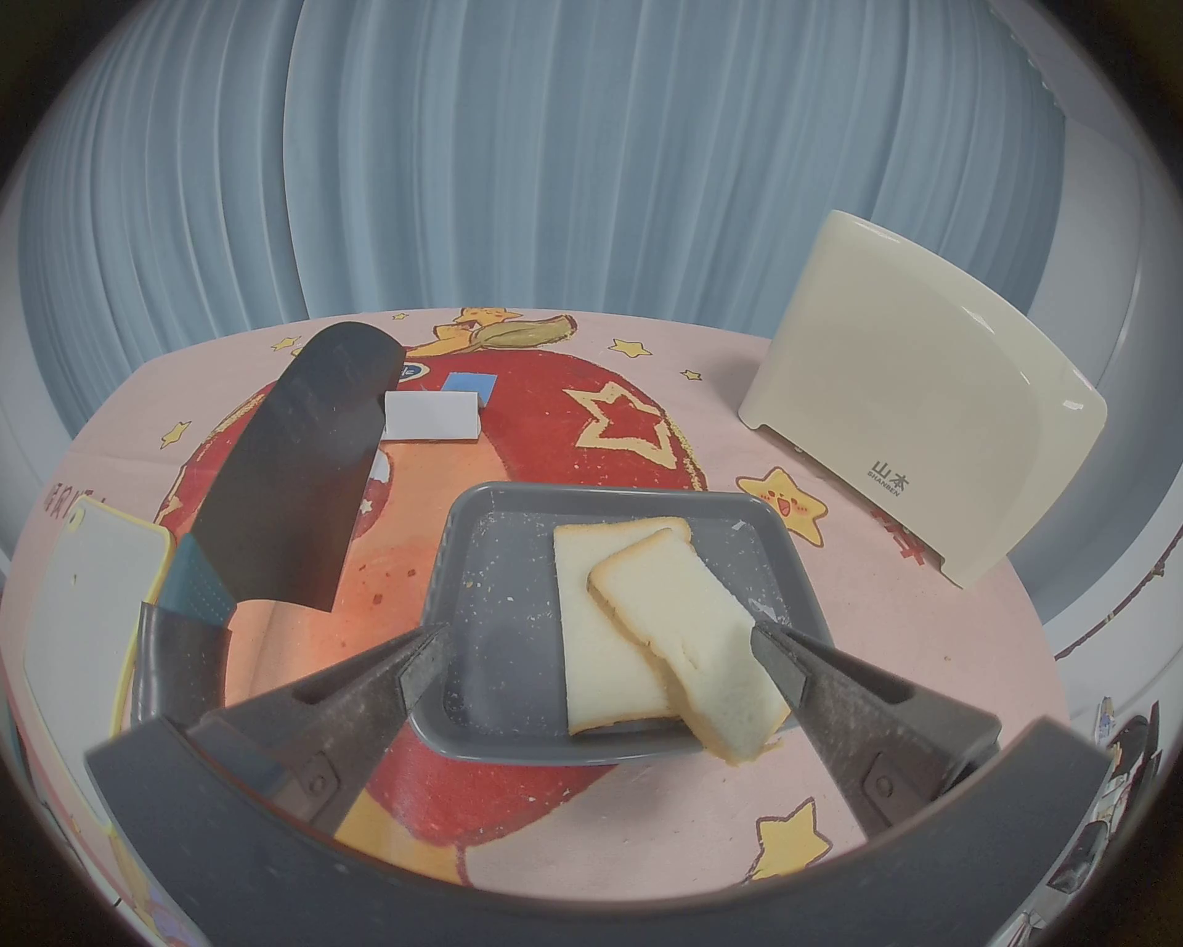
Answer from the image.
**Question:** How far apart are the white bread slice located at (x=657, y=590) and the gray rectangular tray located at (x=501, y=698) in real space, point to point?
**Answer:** 64mm

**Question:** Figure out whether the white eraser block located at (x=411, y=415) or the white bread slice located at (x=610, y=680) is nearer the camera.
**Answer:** the white bread slice

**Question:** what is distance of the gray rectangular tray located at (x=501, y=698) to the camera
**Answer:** 88mm

